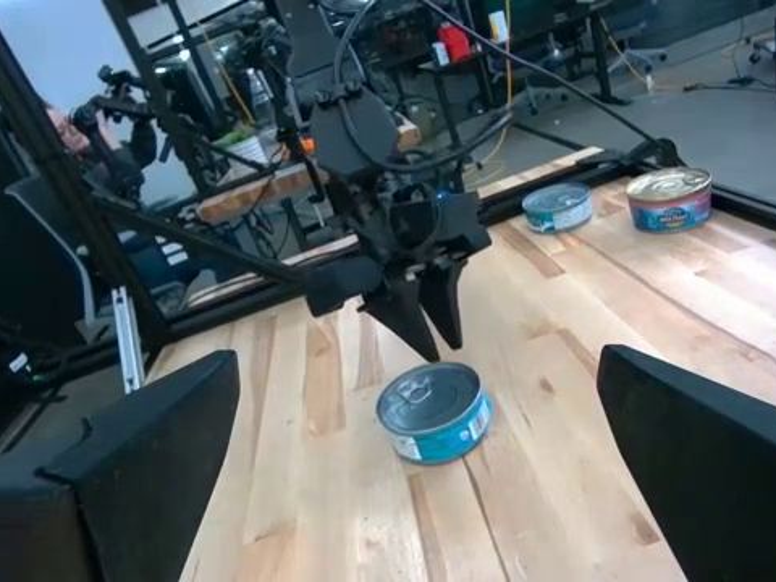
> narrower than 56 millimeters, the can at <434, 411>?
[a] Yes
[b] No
b
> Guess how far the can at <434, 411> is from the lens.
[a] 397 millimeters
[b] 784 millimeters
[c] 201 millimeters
a
